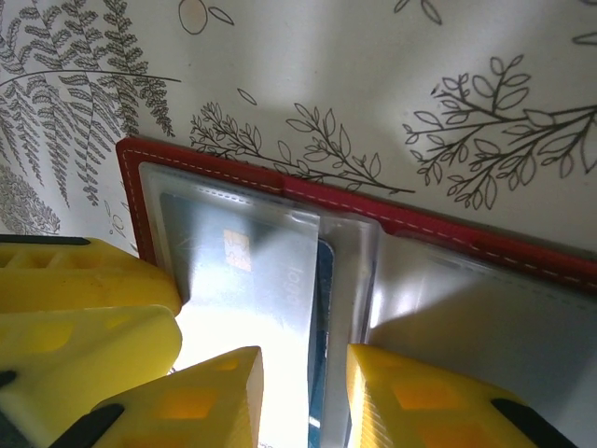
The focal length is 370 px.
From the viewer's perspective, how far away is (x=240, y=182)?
9.3cm

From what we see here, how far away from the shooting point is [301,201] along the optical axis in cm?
8.5

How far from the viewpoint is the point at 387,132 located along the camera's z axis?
0.069 m

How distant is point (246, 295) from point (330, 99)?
0.197 ft

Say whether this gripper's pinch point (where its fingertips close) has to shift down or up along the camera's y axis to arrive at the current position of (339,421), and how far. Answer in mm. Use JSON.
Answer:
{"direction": "down", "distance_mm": 23}

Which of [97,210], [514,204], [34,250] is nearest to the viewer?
[514,204]

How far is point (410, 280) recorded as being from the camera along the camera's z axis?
0.076 meters

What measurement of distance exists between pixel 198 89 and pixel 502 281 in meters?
0.079

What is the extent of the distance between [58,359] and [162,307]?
2.7 cm

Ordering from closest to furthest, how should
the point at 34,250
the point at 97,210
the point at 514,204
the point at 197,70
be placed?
the point at 514,204
the point at 197,70
the point at 34,250
the point at 97,210

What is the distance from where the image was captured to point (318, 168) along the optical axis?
0.081 meters

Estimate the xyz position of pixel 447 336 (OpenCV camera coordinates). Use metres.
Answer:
(0.031, 0.024, 0.077)

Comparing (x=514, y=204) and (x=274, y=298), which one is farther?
(x=274, y=298)

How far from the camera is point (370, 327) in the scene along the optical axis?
0.087 m

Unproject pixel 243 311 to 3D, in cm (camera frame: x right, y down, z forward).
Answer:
(-1.7, 2.6, 10.9)

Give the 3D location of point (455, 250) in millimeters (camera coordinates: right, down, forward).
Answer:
(30, 5, 70)

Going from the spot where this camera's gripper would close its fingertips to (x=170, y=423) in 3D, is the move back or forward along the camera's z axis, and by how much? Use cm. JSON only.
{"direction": "back", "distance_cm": 3.5}

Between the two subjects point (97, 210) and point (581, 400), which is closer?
point (581, 400)

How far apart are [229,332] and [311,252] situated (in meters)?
0.051

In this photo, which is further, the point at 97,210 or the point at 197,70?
the point at 97,210

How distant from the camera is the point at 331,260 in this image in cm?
8.4

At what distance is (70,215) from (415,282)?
0.499ft

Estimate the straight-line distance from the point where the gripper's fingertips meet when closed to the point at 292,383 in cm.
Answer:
2.4

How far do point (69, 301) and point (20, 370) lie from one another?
39 millimetres

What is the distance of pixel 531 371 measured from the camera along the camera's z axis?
0.071 metres

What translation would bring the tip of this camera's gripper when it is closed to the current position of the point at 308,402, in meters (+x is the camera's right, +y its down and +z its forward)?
(0.001, 0.019, 0.017)

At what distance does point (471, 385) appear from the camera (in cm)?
6.8
